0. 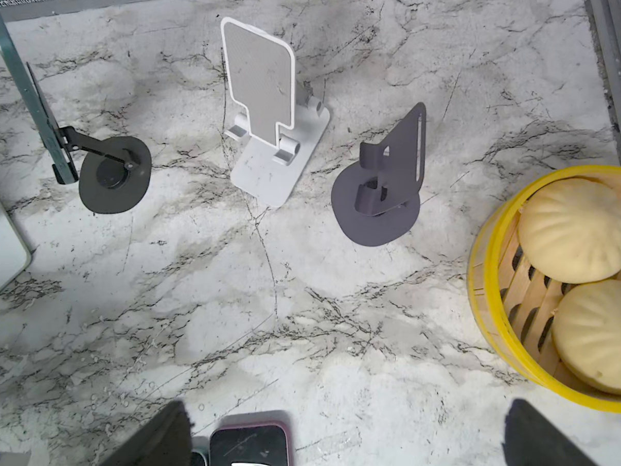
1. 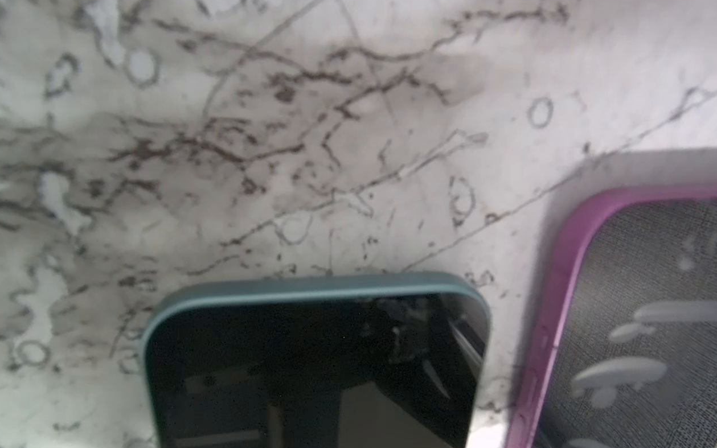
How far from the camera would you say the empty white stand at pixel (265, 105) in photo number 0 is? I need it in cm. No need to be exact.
29 centimeters
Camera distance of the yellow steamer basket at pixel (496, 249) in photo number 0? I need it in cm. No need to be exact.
24 centimeters
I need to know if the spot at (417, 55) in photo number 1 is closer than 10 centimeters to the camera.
Yes
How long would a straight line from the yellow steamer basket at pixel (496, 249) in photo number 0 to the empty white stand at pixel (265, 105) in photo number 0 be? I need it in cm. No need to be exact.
21 centimeters
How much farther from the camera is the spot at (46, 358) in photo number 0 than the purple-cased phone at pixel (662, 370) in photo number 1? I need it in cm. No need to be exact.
27 centimeters
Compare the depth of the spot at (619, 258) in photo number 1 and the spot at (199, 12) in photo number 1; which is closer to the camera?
The spot at (199, 12) in photo number 1
